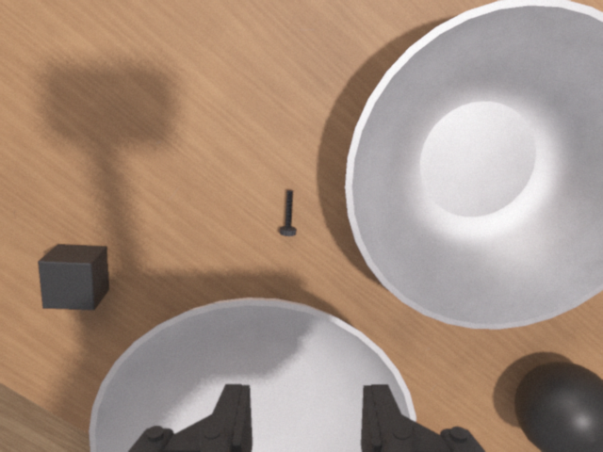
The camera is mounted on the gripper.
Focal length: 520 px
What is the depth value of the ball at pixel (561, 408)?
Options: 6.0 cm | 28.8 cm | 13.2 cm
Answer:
28.8 cm
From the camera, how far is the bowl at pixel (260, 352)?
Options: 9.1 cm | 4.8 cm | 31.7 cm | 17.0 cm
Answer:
31.7 cm
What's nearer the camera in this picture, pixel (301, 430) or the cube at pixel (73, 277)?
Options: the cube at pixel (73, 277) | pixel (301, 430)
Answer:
the cube at pixel (73, 277)
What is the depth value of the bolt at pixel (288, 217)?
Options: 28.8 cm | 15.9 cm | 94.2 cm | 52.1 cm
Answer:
28.8 cm
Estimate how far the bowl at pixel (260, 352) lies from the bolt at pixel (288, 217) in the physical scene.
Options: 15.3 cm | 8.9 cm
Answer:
8.9 cm
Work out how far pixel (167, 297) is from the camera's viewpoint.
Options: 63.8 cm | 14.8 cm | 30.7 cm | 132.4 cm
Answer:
30.7 cm
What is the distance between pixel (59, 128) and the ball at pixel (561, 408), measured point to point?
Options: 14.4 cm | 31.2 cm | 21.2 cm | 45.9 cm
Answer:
31.2 cm
